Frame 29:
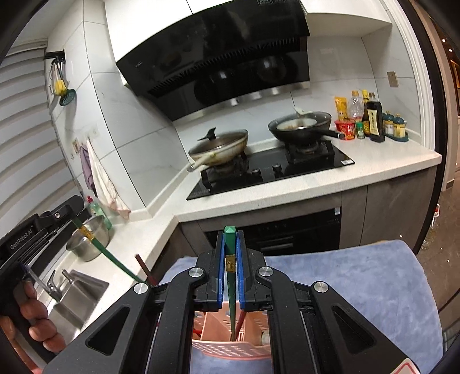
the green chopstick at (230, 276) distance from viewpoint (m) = 0.119
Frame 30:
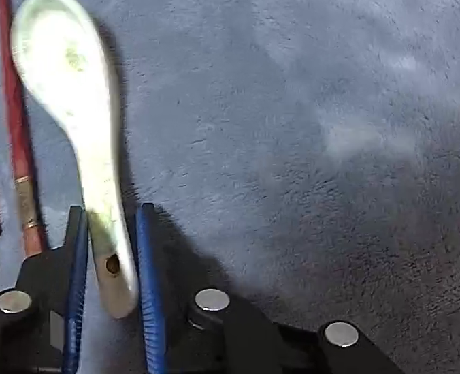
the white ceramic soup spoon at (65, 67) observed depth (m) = 0.138
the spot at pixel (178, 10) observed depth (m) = 0.133
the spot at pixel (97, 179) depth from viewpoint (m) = 0.127
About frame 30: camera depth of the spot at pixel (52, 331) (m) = 0.074
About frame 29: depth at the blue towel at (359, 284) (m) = 0.260
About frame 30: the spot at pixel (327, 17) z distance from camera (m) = 0.114
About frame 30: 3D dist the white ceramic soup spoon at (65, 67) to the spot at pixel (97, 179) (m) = 0.045
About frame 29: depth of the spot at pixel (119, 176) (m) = 0.687
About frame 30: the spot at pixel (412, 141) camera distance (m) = 0.102
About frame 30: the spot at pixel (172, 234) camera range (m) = 0.122
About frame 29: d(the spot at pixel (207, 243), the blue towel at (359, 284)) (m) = 0.653
